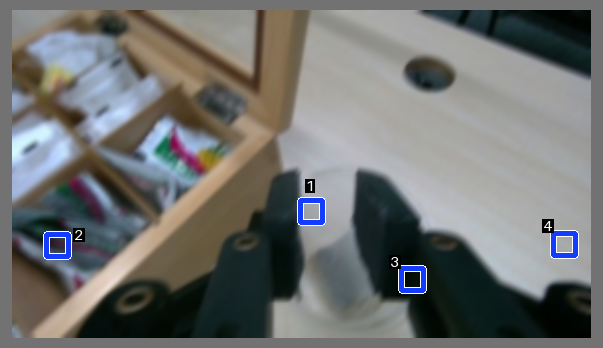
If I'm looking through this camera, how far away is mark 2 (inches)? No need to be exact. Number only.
6
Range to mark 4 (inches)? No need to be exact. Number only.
8
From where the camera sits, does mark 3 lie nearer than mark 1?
yes
